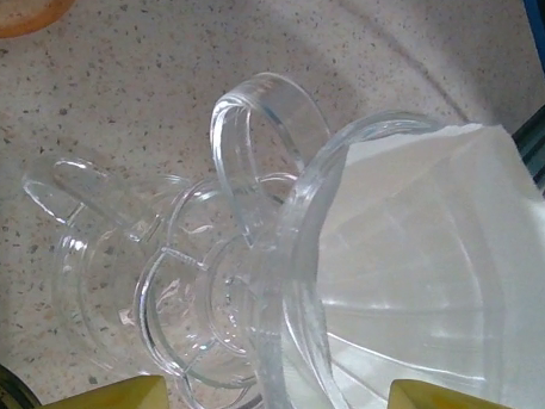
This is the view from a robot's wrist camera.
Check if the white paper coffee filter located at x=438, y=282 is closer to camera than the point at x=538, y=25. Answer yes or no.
yes
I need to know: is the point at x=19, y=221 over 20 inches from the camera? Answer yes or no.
no
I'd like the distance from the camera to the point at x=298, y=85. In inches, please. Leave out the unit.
13.0
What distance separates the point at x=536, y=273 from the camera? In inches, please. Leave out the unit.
5.5
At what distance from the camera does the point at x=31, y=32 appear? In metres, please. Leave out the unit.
0.230
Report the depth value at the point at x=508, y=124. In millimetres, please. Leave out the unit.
512
